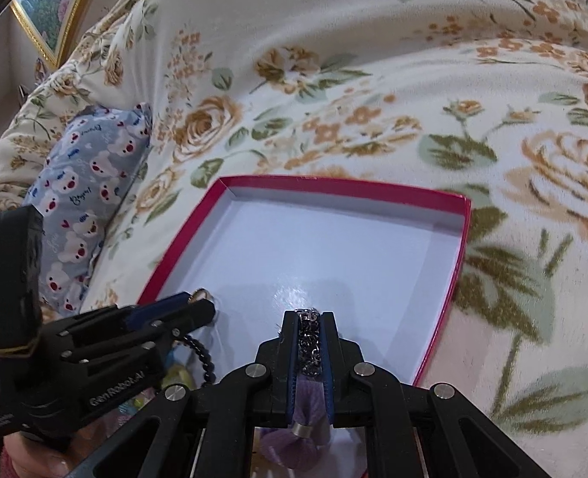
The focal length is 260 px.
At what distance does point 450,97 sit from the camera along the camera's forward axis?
7.65 inches

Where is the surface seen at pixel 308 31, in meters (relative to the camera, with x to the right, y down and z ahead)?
(0.016, -0.296, 0.288)

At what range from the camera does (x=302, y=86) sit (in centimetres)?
33.7

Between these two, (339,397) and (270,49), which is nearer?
(339,397)

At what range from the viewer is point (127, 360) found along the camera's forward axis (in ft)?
0.303

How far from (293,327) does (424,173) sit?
0.141 metres

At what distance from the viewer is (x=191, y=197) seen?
349 millimetres

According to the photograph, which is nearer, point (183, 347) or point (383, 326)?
point (383, 326)

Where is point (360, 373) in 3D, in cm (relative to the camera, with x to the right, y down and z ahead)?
(2.0, 4.2, 7.2)

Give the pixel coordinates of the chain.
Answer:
[310,344]

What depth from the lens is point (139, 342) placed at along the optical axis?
0.114 meters

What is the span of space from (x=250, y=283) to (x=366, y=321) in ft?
0.287

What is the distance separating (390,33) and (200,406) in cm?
40.5

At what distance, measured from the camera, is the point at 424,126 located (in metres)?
0.192

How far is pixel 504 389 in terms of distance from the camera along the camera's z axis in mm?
75

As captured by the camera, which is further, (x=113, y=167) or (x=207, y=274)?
(x=113, y=167)

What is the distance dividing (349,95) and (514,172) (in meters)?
0.215

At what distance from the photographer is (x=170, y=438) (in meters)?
0.045
